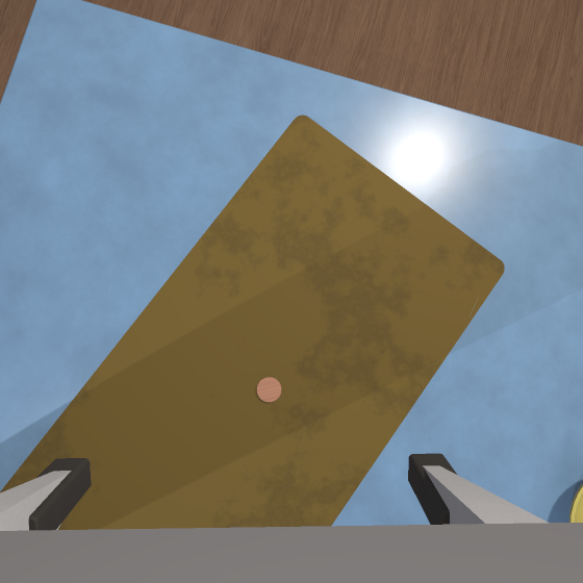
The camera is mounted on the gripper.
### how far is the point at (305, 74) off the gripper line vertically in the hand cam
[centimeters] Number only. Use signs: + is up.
+21.3

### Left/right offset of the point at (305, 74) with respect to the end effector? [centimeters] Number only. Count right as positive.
+2.8

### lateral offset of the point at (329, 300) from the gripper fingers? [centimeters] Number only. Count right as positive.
+4.8

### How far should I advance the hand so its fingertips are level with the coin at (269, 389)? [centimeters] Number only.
27.9

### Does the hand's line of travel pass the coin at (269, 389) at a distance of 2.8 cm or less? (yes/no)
no

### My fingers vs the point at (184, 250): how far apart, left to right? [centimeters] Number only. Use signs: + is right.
-7.9

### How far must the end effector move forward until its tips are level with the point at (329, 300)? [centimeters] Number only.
30.1

